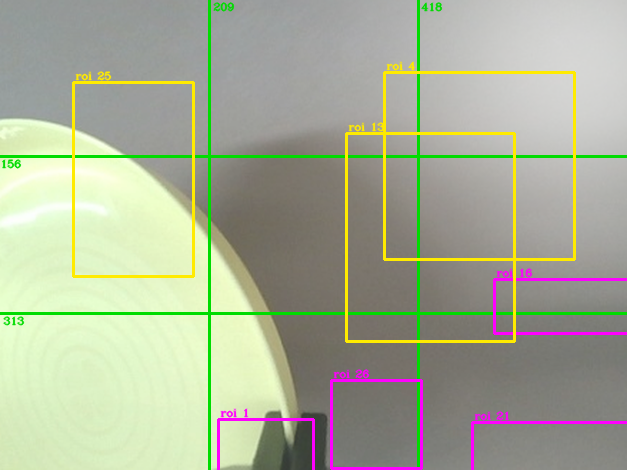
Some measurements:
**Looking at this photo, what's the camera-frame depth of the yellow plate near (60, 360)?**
approximately 19.6 cm

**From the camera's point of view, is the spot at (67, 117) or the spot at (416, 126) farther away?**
the spot at (67, 117)

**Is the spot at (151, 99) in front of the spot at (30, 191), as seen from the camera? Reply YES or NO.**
NO

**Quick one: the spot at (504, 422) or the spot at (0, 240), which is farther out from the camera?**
the spot at (504, 422)

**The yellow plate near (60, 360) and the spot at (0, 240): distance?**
approximately 4.7 cm

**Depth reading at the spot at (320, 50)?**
approximately 26.2 cm

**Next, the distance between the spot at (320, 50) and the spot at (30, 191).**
approximately 14.3 cm

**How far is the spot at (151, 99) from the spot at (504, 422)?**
approximately 25.0 cm

